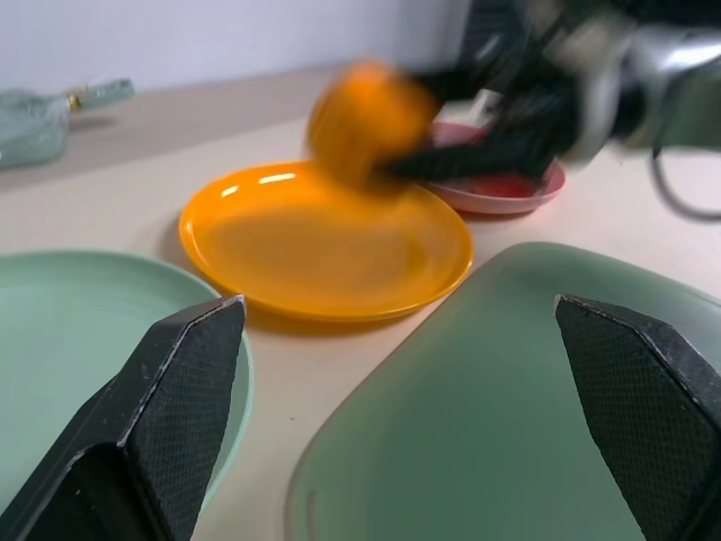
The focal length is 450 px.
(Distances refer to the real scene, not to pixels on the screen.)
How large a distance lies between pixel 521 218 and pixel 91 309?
343 millimetres

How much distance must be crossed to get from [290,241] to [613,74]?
0.714 ft

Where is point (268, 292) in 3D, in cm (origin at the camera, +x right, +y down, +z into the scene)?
(-5.6, 1.2, 26.8)

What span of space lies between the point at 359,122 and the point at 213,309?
15.3 cm

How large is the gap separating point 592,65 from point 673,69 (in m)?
0.059

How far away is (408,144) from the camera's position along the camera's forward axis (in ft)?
0.713

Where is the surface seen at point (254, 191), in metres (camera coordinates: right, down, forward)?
(-0.088, -0.067, 0.362)

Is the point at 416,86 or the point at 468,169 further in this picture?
the point at 416,86

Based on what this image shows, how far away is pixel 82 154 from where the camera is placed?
0.405 metres

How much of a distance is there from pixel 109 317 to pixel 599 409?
0.235 metres

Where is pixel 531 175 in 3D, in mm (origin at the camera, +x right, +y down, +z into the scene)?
(82, -47, 213)

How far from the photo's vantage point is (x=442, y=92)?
0.259 metres

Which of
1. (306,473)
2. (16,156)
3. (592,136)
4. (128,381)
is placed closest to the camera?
(128,381)

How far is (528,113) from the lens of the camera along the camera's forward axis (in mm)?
217

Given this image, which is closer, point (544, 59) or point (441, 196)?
point (544, 59)

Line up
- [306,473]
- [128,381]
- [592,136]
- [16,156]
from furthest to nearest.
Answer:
[16,156] → [592,136] → [306,473] → [128,381]

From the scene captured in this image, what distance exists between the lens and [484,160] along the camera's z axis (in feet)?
0.677

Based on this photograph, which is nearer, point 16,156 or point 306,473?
point 306,473

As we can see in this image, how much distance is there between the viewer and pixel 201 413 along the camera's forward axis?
7.5 centimetres

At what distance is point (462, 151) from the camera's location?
206mm

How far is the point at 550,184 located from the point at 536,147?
249 mm

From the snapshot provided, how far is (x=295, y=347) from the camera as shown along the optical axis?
240mm

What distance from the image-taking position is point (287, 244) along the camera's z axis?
1.047ft
